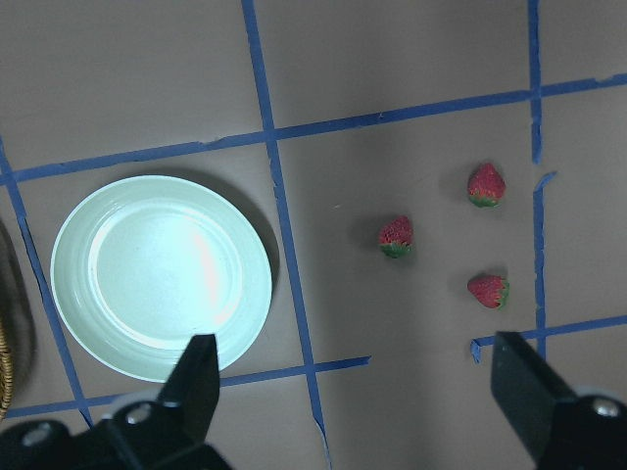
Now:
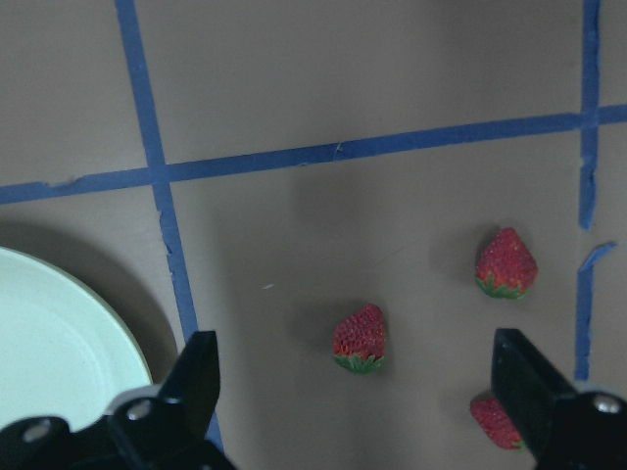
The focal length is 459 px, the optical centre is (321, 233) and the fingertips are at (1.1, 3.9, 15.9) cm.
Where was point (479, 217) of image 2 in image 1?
[469, 158]
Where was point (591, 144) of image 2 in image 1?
[537, 109]
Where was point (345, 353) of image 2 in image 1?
[388, 242]
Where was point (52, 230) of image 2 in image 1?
[203, 172]
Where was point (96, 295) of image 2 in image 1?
[236, 210]
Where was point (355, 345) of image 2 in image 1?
[394, 236]
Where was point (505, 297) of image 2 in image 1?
[486, 205]
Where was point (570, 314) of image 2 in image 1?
[530, 220]
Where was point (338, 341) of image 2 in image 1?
[383, 236]
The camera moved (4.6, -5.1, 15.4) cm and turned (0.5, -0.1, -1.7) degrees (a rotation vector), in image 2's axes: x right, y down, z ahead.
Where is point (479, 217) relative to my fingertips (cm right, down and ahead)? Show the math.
Match in image 1: (469, 158)
Lens distortion: small
With the camera's turn undone = (469, 158) rotated by (-0.5, 0.1, 1.7) degrees = (472, 166)
Disparity in y = 166 - 217 = -51 px
Pixels from centre = 166 - 233 = -67 px
Depth = (focal length * move down - pixels from centre * move ahead) / disparity = (459 * (-5.1) - (-67) * 15.4) / (-51) = (-2340.9 - (-1031.8)) / (-51) = -1309.1 / (-51) = 25.7 cm
Right of the camera = (x - centre x) * depth / focal length = (479 - 321) * 25.7 / 459 = 8.8 cm
Down from the camera = (y - centre y) * depth / focal length = (217 - 233) * 25.7 / 459 = -0.9 cm
From the fingertips = (right, down, depth) - fingertips = (8.8, -0.9, 25.7) - (1.1, 3.9, 15.9) = (7.7, -4.8, 9.8) cm
Between the fingers? no
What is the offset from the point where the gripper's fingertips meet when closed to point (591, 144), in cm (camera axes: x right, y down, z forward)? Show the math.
Match in image 1: (537, 109)
Lens distortion: small
With the camera's turn undone = (537, 109) rotated by (-0.5, 0.1, 1.7) degrees = (541, 120)
Disparity in x = 541 - 591 = -50 px
Pixels from centre = 541 - 321 = 220 px
Depth = (focal length * move right - pixels from centre * move ahead) / disparity = (459 * 4.6 - 220 * 15.4) / (-50) = (2111.4 - 3388) / (-50) = -1276.6 / (-50) = 25.5 cm
Right of the camera = (x - centre x) * depth / focal length = (591 - 321) * 25.5 / 459 = 15.0 cm
Down from the camera = (y - centre y) * depth / focal length = (144 - 233) * 25.5 / 459 = -4.9 cm
From the fingertips = (right, down, depth) - fingertips = (15.0, -4.9, 25.5) - (1.1, 3.9, 15.9) = (13.9, -8.8, 9.6) cm
Between the fingers? no
